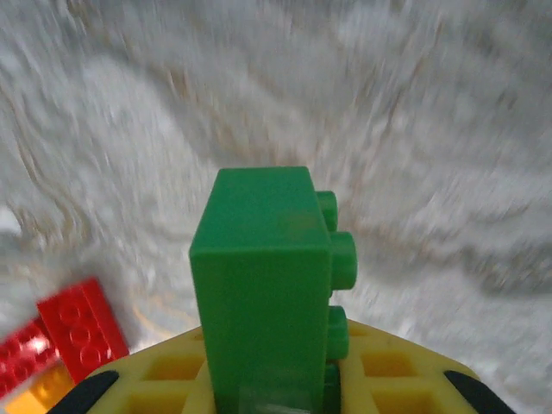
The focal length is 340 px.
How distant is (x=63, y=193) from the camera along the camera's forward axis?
0.757ft

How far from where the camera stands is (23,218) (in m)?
0.23

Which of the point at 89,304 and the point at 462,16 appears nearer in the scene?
the point at 89,304

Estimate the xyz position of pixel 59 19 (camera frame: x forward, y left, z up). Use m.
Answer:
(0.221, 0.145, 0.125)

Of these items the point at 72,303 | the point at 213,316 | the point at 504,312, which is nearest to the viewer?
the point at 213,316

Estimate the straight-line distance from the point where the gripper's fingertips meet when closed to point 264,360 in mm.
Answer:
33

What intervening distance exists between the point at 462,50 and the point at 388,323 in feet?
0.70

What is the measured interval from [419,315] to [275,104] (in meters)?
0.20

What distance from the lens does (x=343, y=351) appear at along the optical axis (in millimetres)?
66

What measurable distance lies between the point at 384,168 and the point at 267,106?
98 millimetres

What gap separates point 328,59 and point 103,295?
233mm

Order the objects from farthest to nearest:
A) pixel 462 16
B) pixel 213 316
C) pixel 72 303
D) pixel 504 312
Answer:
pixel 504 312 > pixel 462 16 > pixel 72 303 > pixel 213 316

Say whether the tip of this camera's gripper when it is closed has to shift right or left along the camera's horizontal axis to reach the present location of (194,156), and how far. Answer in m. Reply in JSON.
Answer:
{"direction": "left", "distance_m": 0.059}

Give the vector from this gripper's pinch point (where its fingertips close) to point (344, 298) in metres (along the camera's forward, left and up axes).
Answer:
(0.164, -0.050, -0.034)

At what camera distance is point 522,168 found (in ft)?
0.86

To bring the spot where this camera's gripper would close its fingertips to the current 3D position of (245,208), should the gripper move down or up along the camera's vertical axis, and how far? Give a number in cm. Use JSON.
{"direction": "up", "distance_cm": 3.5}

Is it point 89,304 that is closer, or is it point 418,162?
point 89,304

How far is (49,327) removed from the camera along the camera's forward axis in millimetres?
215

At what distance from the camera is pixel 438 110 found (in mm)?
252

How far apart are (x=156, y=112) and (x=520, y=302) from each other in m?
0.32

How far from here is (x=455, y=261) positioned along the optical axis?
0.865 ft

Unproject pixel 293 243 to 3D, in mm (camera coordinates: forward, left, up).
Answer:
(54, -3, -6)

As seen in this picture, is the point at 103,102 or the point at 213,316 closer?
the point at 213,316

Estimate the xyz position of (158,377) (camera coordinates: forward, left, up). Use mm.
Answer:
(70, 25, -35)

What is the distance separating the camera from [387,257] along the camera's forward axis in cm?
25.8

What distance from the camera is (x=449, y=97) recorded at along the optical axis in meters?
0.25

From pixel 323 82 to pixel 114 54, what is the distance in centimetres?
14.6
